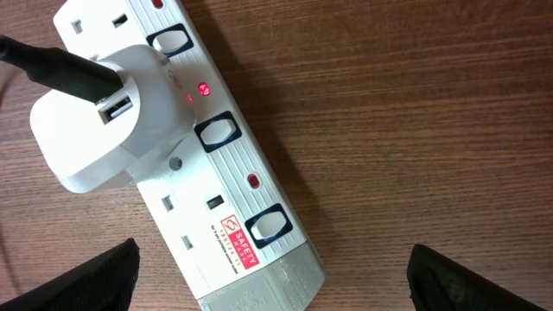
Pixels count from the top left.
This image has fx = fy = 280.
What's the distance to the white adapter at (164,136) from the camera position? No need to be exact. -> It's about 0.12 m away.
If I wanted my jaws lined up with the white adapter at (164,136), how far would I slide sideways? No need to be exact. -> Should be 0.05 m left.
